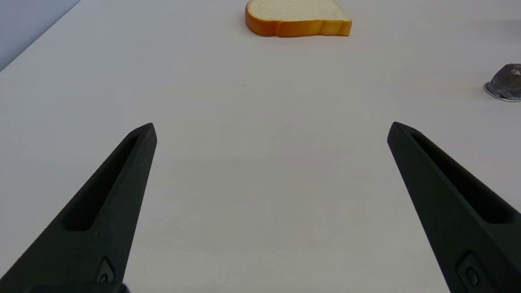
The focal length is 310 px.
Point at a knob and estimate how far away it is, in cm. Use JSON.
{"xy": [508, 81], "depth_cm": 29.1}
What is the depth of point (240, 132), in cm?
26.6
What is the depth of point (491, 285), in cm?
6.9
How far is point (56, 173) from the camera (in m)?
0.23
